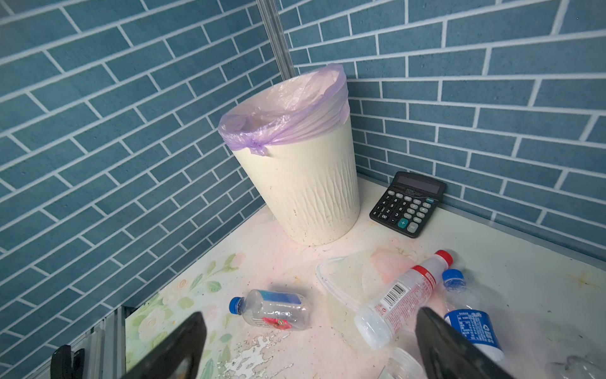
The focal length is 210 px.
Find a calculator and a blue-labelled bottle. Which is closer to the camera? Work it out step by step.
Calculator: pixel (402, 211), depth ~ 49.5 cm
Blue-labelled bottle: pixel (466, 316), depth ~ 29.2 cm
Depths: 29.2 < 49.5
Closer: blue-labelled bottle
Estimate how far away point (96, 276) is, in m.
0.53
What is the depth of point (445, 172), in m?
0.48
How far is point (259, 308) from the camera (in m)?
0.40
